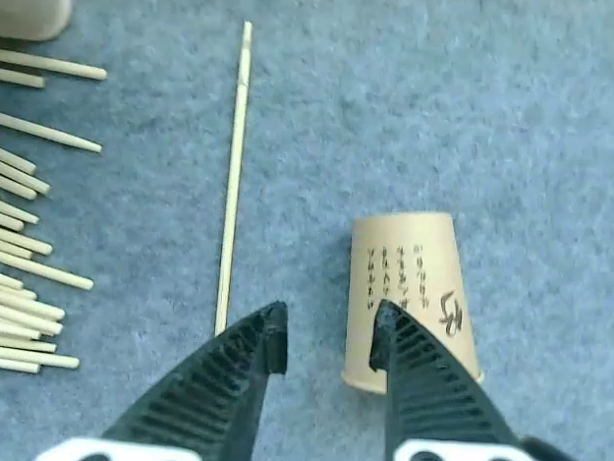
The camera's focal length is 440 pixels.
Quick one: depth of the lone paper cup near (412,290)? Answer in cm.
It's about 20.4 cm away.
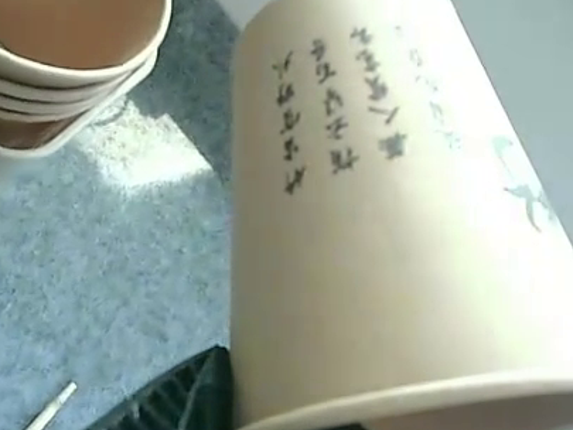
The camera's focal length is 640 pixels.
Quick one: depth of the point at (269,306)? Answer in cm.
It's about 10.8 cm away.
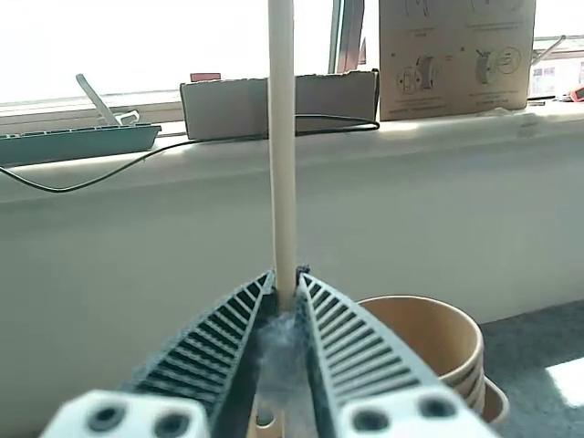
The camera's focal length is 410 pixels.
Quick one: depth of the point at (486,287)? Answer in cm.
It's about 55.0 cm away.
